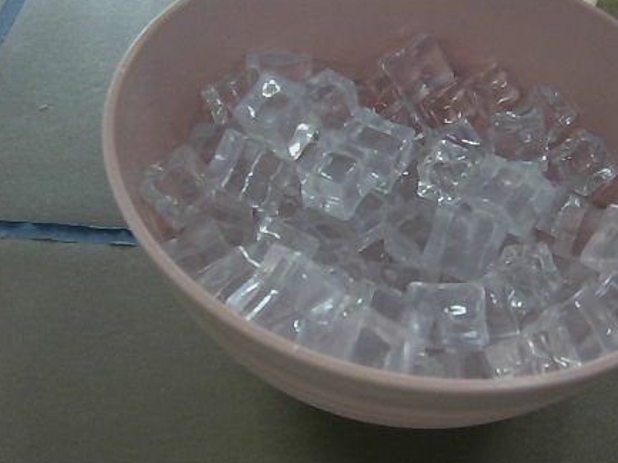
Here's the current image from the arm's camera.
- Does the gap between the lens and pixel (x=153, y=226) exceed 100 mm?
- yes
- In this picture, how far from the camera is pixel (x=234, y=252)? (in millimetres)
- about 202 mm
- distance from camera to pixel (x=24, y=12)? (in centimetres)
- about 39.9 cm
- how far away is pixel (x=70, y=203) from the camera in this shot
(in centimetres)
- about 30.9 cm
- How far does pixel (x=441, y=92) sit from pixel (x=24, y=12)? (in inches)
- about 10.1 in
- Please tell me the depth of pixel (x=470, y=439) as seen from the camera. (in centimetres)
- about 24.4 cm
